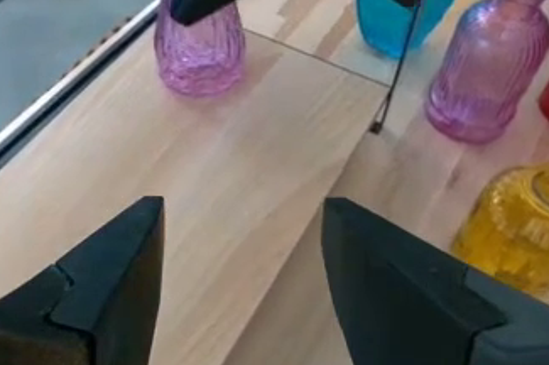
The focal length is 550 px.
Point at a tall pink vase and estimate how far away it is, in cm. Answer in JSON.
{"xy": [499, 44], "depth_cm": 36.7}
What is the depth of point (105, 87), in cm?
42.0
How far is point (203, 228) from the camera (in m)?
0.34
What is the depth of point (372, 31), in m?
0.47
